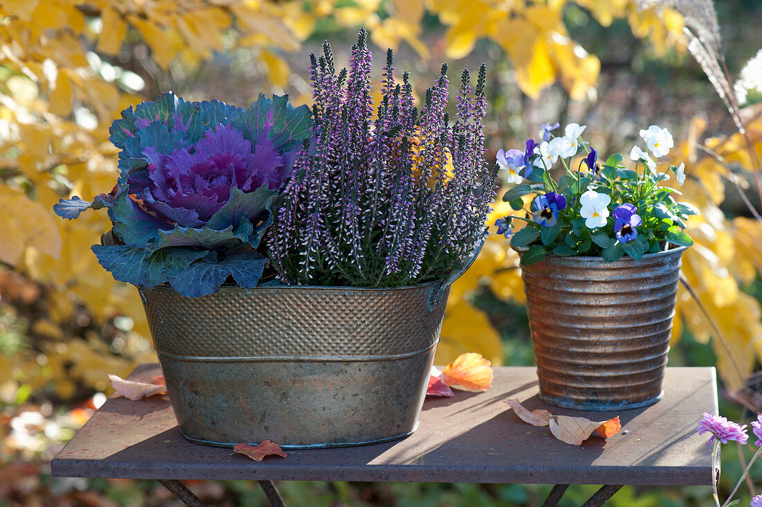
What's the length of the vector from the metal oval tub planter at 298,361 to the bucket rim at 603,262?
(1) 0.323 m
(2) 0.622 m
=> 1
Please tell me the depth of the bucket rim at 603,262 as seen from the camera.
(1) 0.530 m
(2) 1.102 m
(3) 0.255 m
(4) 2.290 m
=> 2
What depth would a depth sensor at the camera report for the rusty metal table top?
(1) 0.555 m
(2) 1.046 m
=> 2
